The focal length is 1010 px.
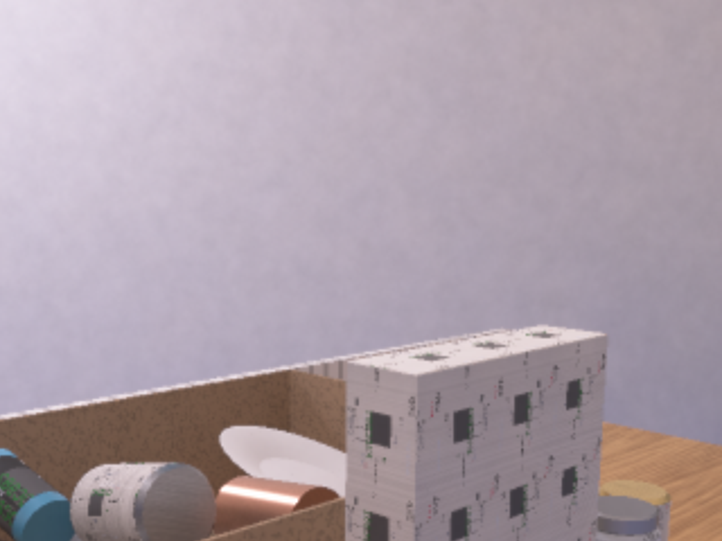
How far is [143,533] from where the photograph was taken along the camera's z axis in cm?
73.0

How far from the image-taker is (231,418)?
116.8 centimetres

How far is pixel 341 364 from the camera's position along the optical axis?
1510 mm

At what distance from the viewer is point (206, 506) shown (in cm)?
77.0

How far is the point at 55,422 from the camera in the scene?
100.2 cm

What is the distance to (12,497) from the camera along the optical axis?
80.2 centimetres

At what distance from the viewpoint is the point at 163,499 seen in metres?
0.74

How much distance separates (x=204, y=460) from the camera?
3.751ft

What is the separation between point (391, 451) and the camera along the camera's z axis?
0.61 m
